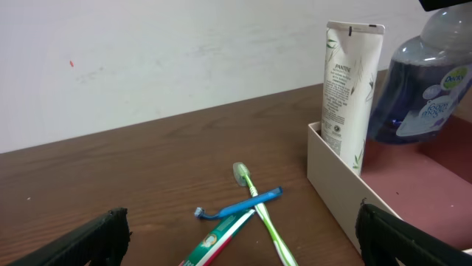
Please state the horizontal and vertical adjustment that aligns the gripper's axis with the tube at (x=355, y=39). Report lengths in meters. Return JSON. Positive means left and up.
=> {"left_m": -0.109, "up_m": 0.053}
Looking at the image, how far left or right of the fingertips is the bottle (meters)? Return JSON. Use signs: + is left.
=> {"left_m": -0.170}
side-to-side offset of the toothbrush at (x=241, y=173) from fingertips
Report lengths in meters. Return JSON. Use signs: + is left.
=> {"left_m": -0.005}
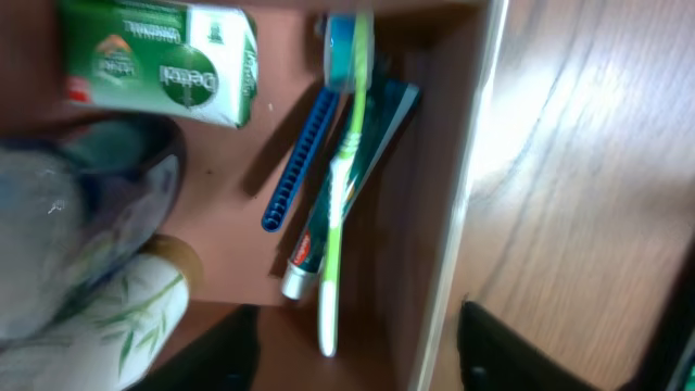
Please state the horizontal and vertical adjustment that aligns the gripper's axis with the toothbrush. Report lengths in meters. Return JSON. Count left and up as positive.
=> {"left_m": 0.004, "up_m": 0.008}
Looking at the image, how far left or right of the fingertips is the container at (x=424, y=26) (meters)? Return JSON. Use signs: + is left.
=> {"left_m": -0.039}
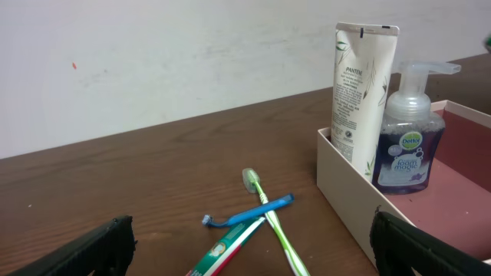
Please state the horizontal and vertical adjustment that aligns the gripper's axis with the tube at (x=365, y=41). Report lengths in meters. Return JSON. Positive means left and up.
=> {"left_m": -0.107, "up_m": 0.053}
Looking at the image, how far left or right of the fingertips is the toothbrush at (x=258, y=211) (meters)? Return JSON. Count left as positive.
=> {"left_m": -0.013}
